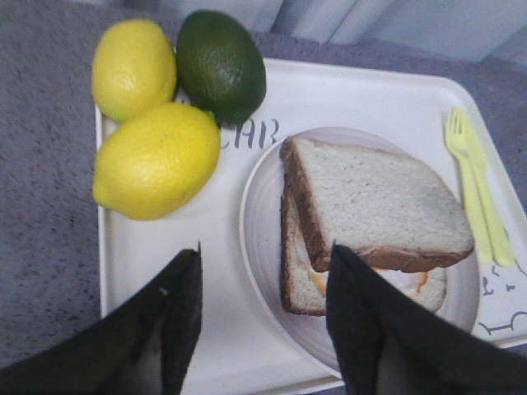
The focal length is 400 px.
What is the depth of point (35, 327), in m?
0.230
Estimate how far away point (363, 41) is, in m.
0.448
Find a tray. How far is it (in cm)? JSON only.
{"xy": [244, 355], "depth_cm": 25.9}
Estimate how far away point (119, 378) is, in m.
0.064
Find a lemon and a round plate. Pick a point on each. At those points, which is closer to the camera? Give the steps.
Lemon: at (158, 160), depth ~ 23.6 cm
Round plate: at (306, 331), depth ~ 26.2 cm
Depths: 23.6 < 26.2
Answer: lemon
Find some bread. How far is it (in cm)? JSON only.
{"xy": [403, 222], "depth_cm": 28.5}
